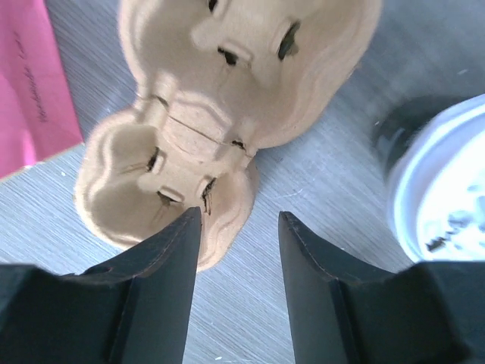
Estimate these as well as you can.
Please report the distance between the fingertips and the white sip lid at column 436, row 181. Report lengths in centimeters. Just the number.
8.7
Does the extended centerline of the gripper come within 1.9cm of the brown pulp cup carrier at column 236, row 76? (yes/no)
No
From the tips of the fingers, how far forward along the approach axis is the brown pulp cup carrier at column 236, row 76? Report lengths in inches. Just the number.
2.5
